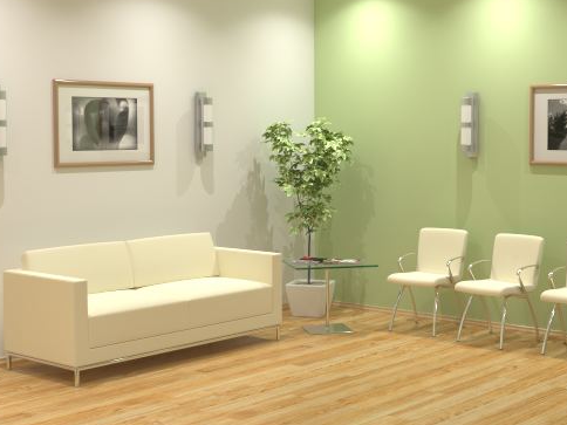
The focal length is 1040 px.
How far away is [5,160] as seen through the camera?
808 centimetres

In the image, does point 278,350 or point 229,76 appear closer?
point 278,350

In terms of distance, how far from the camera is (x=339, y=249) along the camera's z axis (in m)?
10.5

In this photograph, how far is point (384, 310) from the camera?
10.1 m

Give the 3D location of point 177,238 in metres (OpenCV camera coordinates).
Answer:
(-0.89, 0.22, 8.94)

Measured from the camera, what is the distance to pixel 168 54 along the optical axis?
30.1 feet

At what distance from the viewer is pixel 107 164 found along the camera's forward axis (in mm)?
8739

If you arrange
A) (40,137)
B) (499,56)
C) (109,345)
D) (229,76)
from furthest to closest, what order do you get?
(229,76), (499,56), (40,137), (109,345)

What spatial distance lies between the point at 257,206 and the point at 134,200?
1.48 m

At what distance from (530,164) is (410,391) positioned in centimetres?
277

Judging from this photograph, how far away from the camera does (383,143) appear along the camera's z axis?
10.0 metres

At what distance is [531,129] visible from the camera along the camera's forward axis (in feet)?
29.1

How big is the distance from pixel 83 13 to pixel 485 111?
3552 millimetres

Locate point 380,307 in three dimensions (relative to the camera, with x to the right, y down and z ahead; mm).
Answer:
(949, 930, 10163)

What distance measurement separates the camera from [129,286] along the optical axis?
8.48 meters

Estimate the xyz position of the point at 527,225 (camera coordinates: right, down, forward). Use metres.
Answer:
(2.14, 0.11, 8.97)

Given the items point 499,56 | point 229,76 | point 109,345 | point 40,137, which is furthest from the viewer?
point 229,76

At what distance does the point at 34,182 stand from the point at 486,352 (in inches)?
150

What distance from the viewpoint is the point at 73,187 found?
8.54 metres

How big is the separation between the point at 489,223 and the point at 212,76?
2.85 m

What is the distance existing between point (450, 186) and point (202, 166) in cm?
228

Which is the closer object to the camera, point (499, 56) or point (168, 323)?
point (168, 323)

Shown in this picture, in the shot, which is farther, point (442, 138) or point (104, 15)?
point (442, 138)
